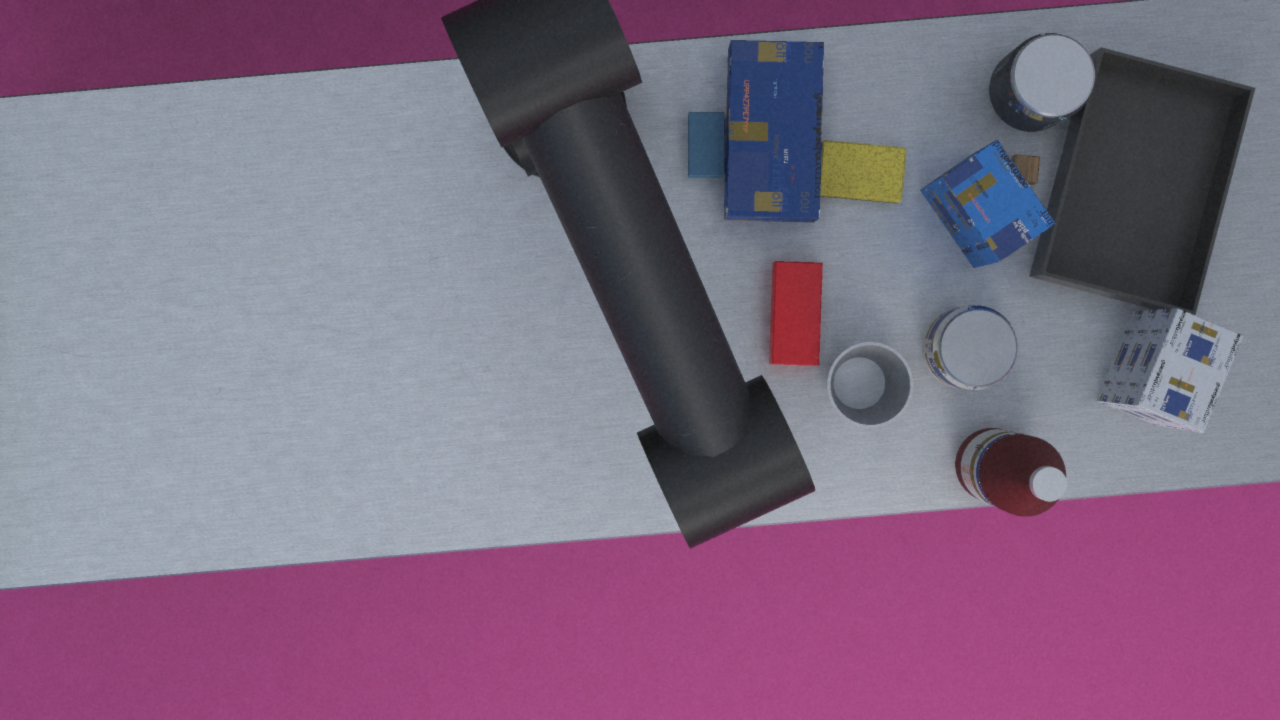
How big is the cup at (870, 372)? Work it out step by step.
True size ≈ 8.4 cm
Endpoints: (870, 342), (870, 427)
Size in the image = 427 − 342 = 85 px
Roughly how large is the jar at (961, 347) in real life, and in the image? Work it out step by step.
True size ≈ 9.5 cm
Endpoints: (922, 347), (1017, 347)
Size in the image = 1017 − 922 = 95 px
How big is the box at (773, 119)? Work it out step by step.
True size ≈ 17.8 cm
Endpoints: (771, 221), (776, 41)
Size in the image = √((776 − 771)² + (221 − 41)²) = 180 px
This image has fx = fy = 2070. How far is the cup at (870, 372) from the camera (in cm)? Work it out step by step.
Distance from the camera = focal length × true size ÷ size in the image = 2070 × 8.4 ÷ 85 = 204.6 cm
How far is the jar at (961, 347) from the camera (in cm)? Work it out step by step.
Distance from the camera = focal length × true size ÷ size in the image = 2070 × 9.5 ÷ 95 = 207.0 cm
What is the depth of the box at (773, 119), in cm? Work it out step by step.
Distance from the camera = focal length × true size ÷ size in the image = 2070 × 17.8 ÷ 180 = 204.7 cm
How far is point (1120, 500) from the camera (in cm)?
273.3
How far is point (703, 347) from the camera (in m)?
1.582
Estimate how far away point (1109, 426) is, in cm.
212.0
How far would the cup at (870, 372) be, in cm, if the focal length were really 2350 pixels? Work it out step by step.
Distance from the camera = focal length × true size ÷ size in the image = 2350 × 8.4 ÷ 85 = 232.2 cm
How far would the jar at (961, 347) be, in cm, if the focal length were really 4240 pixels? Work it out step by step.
Distance from the camera = focal length × true size ÷ size in the image = 4240 × 9.5 ÷ 95 = 424.0 cm
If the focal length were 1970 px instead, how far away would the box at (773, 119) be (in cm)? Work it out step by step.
Distance from the camera = focal length × true size ÷ size in the image = 1970 × 17.8 ÷ 180 = 194.8 cm
